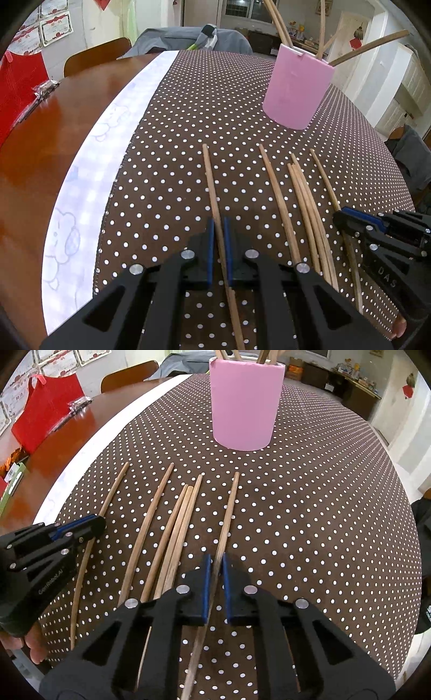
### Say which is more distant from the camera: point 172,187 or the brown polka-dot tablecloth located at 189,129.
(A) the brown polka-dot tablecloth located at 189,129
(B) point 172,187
A

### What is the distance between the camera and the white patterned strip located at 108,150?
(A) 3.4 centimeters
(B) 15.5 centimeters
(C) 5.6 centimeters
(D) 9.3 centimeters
B

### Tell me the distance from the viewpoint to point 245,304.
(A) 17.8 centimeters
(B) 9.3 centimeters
B

